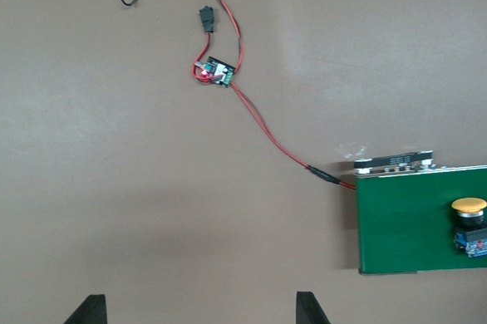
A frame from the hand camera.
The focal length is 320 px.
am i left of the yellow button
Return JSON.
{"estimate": true}
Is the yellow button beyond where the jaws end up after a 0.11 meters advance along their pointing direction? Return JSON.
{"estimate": true}
